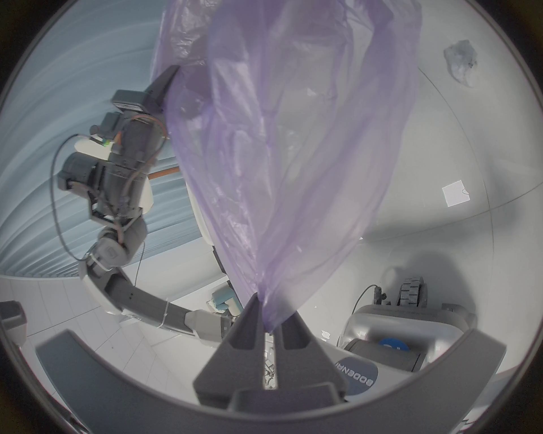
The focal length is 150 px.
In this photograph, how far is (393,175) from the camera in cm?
33.5
